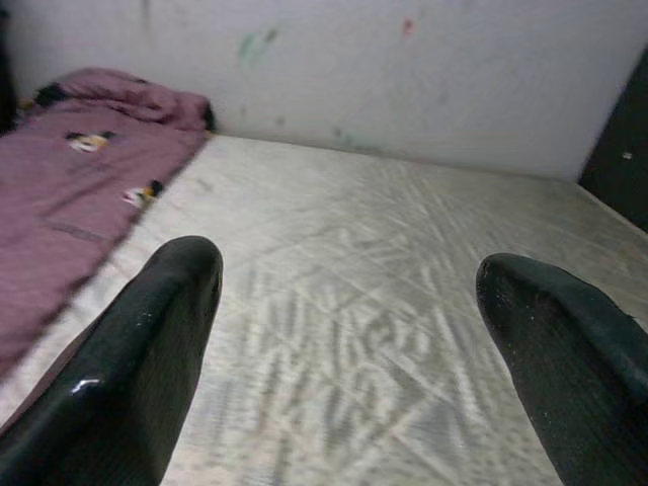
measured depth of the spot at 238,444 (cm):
45.9
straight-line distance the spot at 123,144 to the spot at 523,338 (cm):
112.9
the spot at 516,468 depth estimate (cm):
48.0
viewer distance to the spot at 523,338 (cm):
8.4
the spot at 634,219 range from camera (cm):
116.0
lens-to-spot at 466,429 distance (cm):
51.6
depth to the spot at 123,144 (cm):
103.5
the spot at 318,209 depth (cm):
95.8
